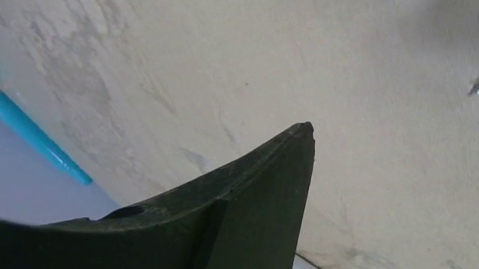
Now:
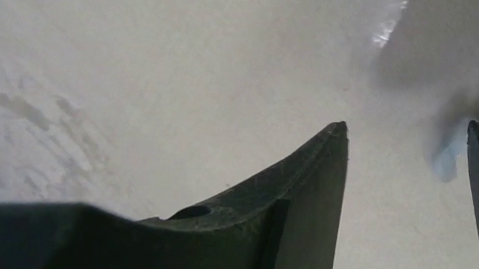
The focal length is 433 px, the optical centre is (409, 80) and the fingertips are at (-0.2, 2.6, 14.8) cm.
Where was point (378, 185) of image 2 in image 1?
[402, 123]
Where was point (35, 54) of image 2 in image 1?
out of view
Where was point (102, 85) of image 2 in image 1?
out of view
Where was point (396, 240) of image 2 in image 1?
[400, 177]
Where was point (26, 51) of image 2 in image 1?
out of view
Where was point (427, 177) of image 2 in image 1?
[455, 128]
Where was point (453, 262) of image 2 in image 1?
[450, 210]
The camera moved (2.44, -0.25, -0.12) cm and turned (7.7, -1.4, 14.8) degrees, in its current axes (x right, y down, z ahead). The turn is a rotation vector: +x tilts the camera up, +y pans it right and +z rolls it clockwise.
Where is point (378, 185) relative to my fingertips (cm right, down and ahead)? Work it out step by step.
Match in image 1: (402, 123)
Lens distortion: small
Without the rotation = (402, 123) rotated by (-7.7, 1.4, -14.8) degrees = (432, 181)
Parallax in x = 432 - 378 = 54 px
Pixels from centre = 432 - 409 = 23 px
Depth = (focal length * move right - pixels from centre * move ahead) / parallax = (433 * 2.44 - 23 * (-0.12)) / 54 = (1056.52 - (-2.76)) / 54 = 1059.28 / 54 = 19.6 cm
Right of the camera = (x - centre x) * depth / focal length = (378 - 409) * 19.6 / 433 = -1.4 cm
Down from the camera = (y - centre y) * depth / focal length = (185 - 80) * 19.6 / 433 = 4.8 cm
Offset = (right, down, depth) - fingertips = (-1.4, 4.8, 19.6) - (-0.2, 2.6, 14.8) = (-1.2, 2.2, 4.8) cm
Between the fingers? no
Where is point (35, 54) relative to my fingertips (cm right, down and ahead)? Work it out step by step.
Match in image 1: out of view, so can't triangulate
Estimated depth ~ 23.1 cm
Right of the camera ~ -20.3 cm
Down from the camera ~ -1.4 cm
Offset = (right, down, depth) - fingertips = (-20.3, -1.4, 23.1) - (-0.2, 2.6, 14.8) = (-20.1, -4.0, 8.3) cm
Between the fingers? no
